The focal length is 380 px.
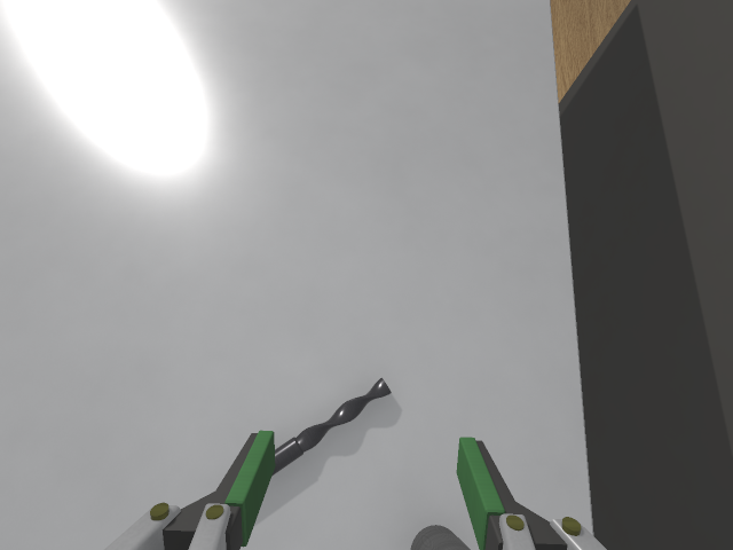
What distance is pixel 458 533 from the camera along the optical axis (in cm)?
21.4

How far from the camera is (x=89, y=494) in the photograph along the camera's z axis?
0.682 feet

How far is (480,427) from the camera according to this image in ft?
0.772

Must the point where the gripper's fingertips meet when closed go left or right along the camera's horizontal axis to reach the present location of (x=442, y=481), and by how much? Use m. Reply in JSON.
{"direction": "right", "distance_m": 0.045}

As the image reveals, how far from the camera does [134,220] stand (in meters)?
0.269

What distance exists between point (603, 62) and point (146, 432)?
1.092m

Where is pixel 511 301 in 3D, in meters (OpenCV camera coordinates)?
(0.103, 0.019, 0.267)

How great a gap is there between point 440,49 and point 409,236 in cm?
20.2

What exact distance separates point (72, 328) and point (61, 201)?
98mm

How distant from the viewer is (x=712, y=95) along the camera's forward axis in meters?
0.559

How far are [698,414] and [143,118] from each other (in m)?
0.734

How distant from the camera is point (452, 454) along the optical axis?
22.9 cm

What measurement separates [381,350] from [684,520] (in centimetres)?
56.9

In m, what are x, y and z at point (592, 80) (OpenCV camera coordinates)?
(0.537, -0.461, 0.890)

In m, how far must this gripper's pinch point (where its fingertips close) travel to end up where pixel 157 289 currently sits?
0.188

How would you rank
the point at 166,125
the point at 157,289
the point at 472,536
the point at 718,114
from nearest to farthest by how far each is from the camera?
the point at 472,536, the point at 157,289, the point at 166,125, the point at 718,114

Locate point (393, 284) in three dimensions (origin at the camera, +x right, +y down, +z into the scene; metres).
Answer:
(0.019, 0.007, 0.266)

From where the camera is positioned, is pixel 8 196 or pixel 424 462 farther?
pixel 8 196

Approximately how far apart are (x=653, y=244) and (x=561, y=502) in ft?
1.901

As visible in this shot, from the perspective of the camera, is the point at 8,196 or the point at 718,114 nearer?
the point at 8,196

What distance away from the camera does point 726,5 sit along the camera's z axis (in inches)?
21.95

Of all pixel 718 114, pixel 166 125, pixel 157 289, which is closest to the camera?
pixel 157 289

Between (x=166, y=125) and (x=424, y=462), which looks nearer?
(x=424, y=462)

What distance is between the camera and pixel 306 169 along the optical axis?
295 millimetres

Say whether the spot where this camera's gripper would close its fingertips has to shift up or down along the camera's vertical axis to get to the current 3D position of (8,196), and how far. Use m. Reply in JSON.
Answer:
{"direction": "up", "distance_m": 0.123}

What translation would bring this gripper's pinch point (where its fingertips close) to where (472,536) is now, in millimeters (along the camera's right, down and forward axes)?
(61, 83, 73)

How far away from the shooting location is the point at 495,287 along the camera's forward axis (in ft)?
0.888
